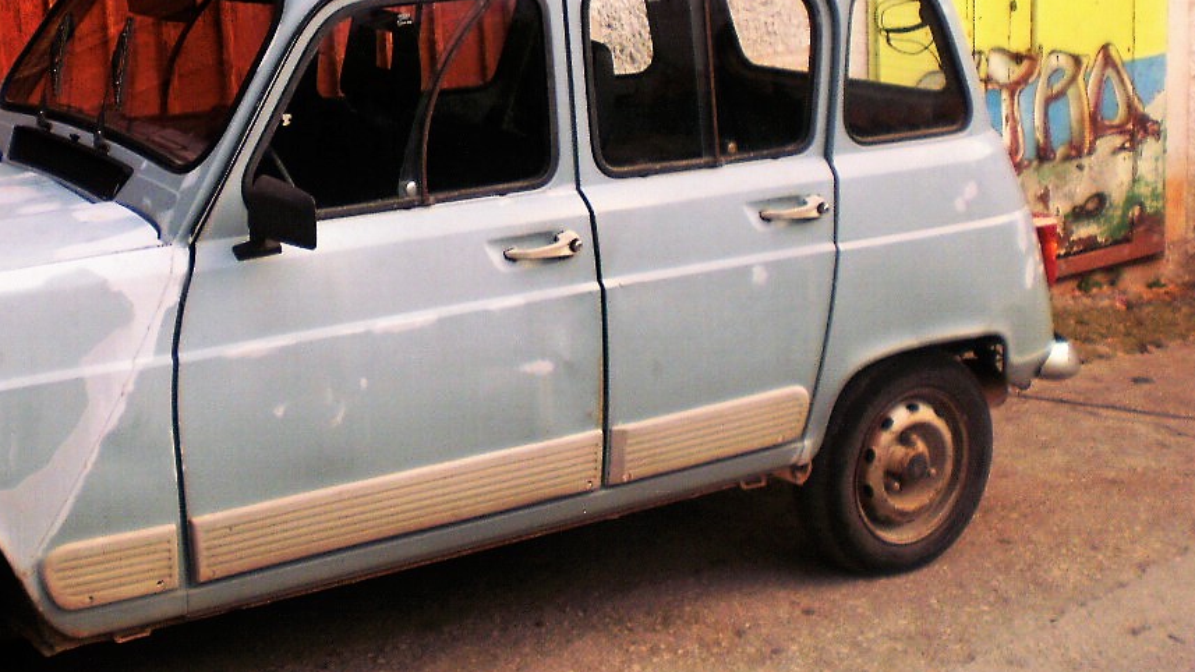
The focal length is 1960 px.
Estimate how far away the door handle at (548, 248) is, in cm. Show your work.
Endpoints: (505, 259), (581, 237)
True span: about 15.4 cm
Span in pixels = sqrt((581 - 505)^2 + (259 - 237)^2) = 79 px
Depth = focal length * true span / span in pixels = 1960 * 15.4 / 79 = 382.1 cm
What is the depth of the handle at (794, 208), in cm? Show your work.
Endpoints: (758, 218), (829, 204)
True span: about 15.2 cm
Span in pixels = sqrt((829 - 758)^2 + (218 - 204)^2) = 72 px
Depth = focal length * true span / span in pixels = 1960 * 15.2 / 72 = 413.8 cm
